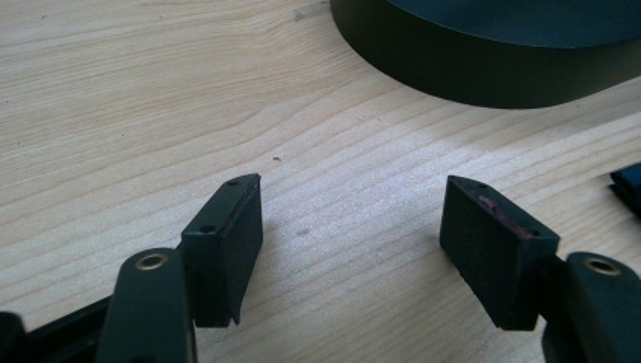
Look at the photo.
camera distance: point (138,152) less than point (392,288)? Return JSON.
Answer: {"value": false}
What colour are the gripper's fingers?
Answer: The gripper's fingers are black.
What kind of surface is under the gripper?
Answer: It is a flat surface with a pale wood grain.
Camera-wise, point (91,182) or point (213,14), which is closer? Return JSON.
Answer: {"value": "point (91,182)"}
Is the spot at (483,64) more than 7 centimetres from where the picture was taken? Return JSON.
Answer: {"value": true}
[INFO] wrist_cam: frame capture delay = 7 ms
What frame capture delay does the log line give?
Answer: 7 ms
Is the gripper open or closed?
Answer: It is open.
